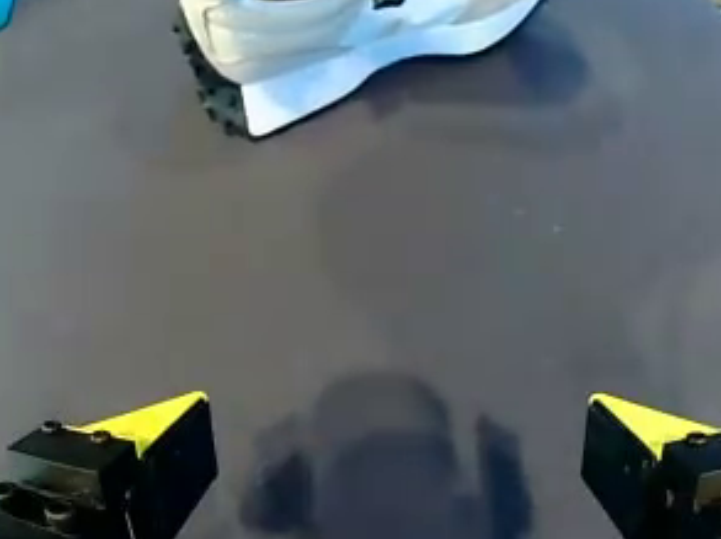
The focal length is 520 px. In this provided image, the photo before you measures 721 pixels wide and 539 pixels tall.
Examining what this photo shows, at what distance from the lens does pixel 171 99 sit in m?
0.327

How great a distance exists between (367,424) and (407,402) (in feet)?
0.072

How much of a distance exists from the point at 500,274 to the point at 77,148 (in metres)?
0.288

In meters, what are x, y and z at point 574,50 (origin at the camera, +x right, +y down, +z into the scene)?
(0.154, -0.156, 0.328)

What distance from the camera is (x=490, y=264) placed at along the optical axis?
10.70 inches

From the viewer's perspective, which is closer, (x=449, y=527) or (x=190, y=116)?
(x=449, y=527)

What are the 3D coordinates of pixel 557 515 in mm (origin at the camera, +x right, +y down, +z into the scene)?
(92, 123, 221)

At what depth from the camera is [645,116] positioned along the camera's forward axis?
11.96 inches

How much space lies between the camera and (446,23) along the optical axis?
11.76 inches

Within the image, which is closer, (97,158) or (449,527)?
(449,527)

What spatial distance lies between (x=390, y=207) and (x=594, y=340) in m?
0.133

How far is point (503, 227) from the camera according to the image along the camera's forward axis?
27.9 centimetres

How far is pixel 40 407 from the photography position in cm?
25.1

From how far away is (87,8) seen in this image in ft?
1.235

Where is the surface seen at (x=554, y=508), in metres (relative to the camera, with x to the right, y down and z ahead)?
(0.091, 0.119, 0.223)

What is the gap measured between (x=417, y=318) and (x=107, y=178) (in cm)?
21.4

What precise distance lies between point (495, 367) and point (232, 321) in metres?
0.137

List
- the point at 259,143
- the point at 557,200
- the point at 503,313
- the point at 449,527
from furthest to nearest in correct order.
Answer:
the point at 259,143 > the point at 557,200 > the point at 503,313 > the point at 449,527

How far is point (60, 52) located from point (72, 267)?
0.205 metres

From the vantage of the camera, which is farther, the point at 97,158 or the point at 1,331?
the point at 97,158

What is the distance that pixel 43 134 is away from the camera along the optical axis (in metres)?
0.324

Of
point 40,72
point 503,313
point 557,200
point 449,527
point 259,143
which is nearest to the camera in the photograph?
point 449,527

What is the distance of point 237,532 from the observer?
227mm
